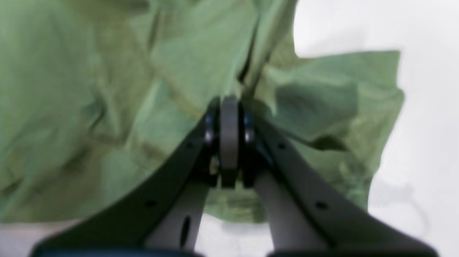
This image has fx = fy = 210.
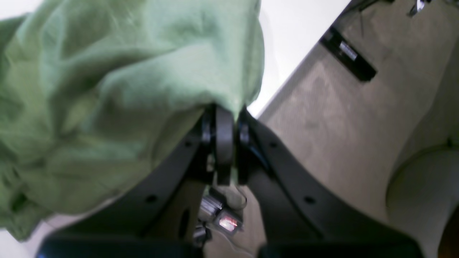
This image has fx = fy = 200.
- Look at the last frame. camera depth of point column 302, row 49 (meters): 0.215
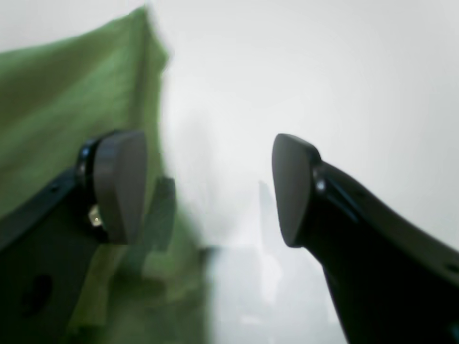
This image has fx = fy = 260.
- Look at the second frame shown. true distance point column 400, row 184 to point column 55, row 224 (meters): 1.315
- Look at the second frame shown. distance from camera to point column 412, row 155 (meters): 1.013
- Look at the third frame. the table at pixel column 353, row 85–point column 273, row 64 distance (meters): 0.062
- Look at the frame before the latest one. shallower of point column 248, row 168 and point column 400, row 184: point column 248, row 168
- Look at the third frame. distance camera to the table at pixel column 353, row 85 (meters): 0.204
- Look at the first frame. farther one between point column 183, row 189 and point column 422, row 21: point column 422, row 21
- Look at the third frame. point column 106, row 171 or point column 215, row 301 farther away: point column 215, row 301
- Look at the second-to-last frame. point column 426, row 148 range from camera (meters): 1.011
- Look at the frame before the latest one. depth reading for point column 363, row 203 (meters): 1.047
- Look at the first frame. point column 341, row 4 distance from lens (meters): 0.136
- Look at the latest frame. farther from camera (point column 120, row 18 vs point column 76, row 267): point column 120, row 18
